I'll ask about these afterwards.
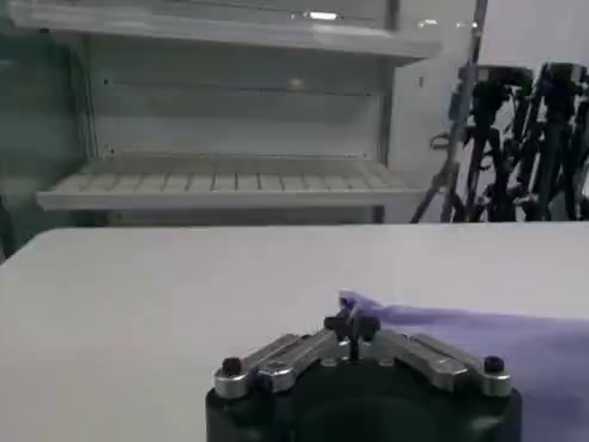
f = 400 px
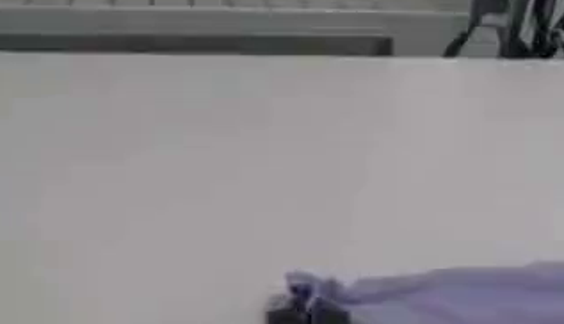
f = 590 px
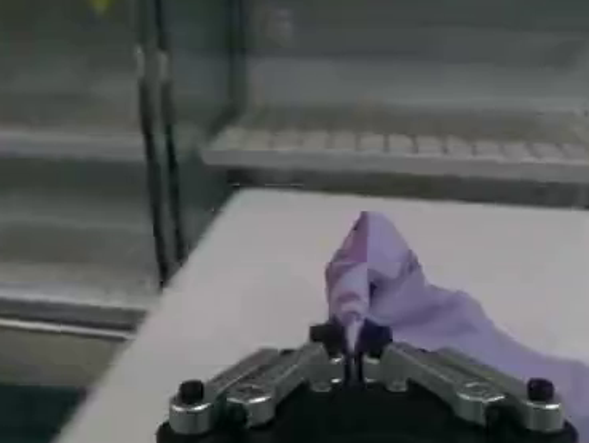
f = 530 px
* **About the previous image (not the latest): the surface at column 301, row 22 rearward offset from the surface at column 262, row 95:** 46cm.
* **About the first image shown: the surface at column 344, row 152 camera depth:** 133cm.
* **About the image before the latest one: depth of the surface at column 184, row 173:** 32cm.
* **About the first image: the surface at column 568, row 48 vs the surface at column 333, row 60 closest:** The surface at column 333, row 60.
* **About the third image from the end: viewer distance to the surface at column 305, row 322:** 38cm.
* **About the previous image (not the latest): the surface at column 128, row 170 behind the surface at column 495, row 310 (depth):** 7cm.
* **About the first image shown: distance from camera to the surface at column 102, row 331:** 36cm.
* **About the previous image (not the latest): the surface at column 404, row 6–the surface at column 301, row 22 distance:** 20cm.
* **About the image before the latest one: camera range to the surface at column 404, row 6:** 97cm.
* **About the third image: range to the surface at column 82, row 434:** 32cm.
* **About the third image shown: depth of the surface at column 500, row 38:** 121cm.
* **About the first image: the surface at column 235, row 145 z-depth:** 128cm.
